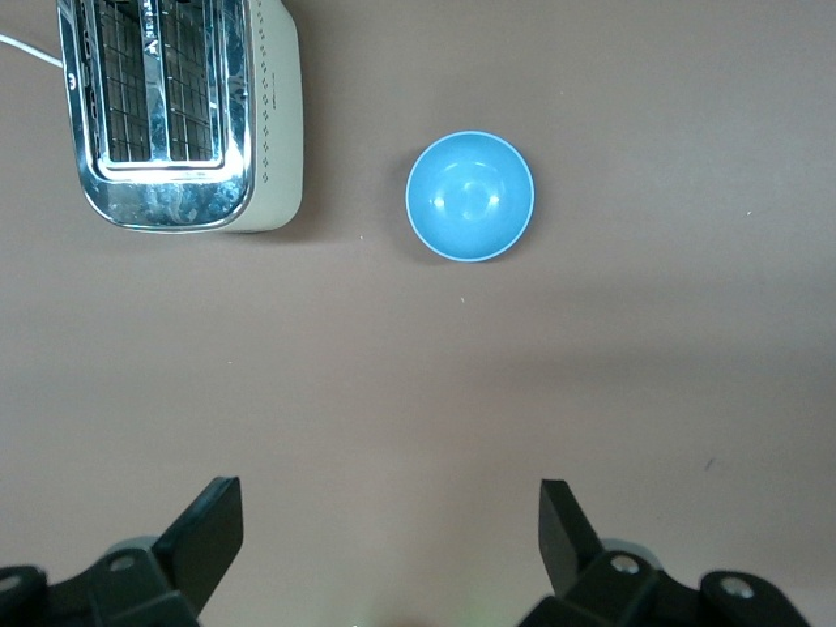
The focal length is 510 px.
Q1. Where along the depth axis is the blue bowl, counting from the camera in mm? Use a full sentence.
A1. The distance from the camera to the blue bowl comes out to 567 mm.

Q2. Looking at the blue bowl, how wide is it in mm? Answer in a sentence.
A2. From the image, the width of the blue bowl is estimated at 135 mm.

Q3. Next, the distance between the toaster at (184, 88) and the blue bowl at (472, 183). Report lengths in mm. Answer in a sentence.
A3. A straight line from the toaster at (184, 88) to the blue bowl at (472, 183) would be 297 mm long.

